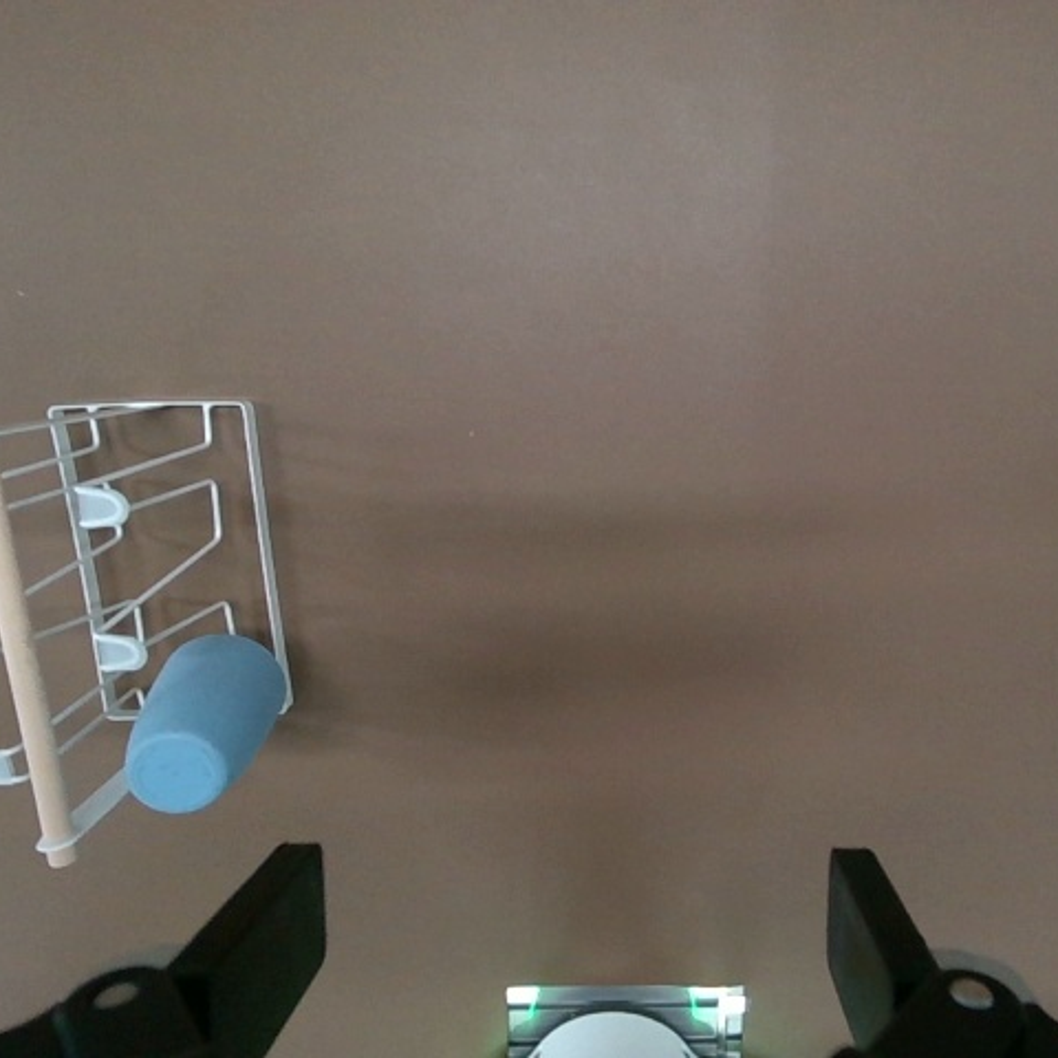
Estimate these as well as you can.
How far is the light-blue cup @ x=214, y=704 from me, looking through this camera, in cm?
50.3 cm
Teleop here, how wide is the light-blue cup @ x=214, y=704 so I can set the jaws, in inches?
2.8 in
